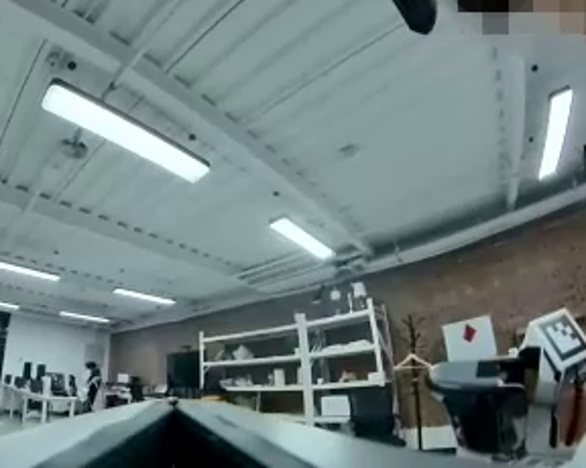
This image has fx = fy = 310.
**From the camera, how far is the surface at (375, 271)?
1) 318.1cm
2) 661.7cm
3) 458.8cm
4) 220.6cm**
3

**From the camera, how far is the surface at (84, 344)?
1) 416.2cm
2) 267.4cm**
1

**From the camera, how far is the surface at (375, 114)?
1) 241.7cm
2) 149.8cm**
1

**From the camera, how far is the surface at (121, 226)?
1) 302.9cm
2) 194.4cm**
1

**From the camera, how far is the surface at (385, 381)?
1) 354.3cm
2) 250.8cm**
1

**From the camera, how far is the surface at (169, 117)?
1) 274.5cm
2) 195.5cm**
2

